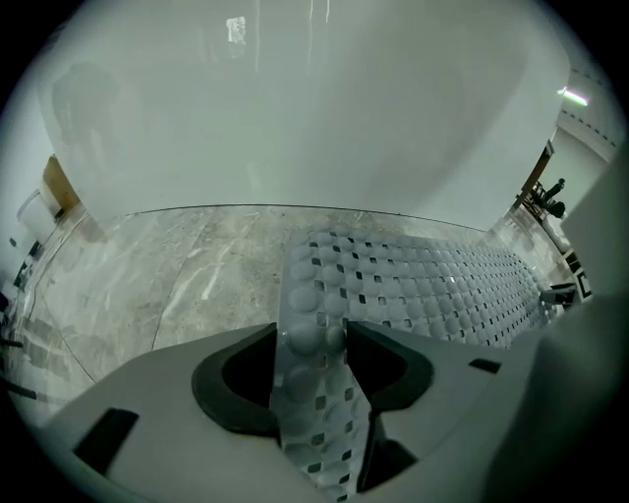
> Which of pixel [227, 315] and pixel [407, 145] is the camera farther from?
pixel [407, 145]
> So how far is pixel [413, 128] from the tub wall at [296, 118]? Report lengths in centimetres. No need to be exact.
16
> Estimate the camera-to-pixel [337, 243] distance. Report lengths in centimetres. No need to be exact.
16
